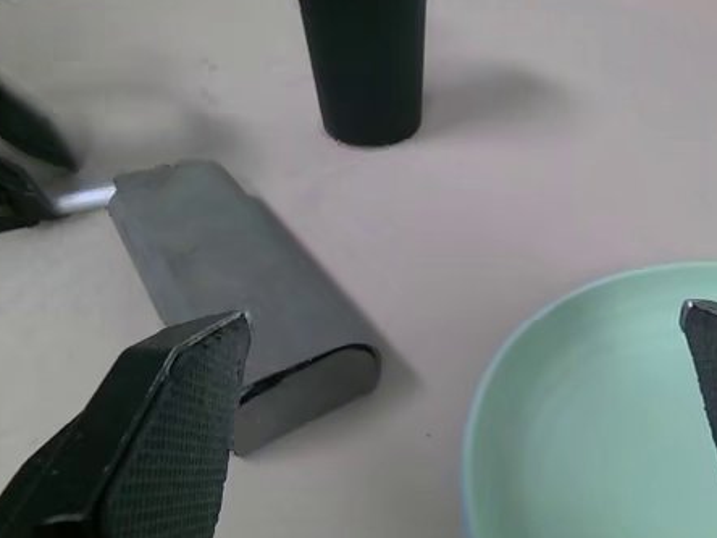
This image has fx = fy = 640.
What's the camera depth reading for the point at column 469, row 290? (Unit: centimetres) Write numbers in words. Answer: Twenty-seven centimetres.
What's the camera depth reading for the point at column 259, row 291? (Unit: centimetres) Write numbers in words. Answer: Twenty-four centimetres.
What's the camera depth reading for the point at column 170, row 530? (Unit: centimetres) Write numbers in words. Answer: Seven centimetres.
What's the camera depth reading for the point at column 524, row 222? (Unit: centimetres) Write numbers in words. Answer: Thirty centimetres.
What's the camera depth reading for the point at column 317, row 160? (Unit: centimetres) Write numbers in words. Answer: Thirty-seven centimetres.
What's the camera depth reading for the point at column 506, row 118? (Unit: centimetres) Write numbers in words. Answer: Thirty-nine centimetres.
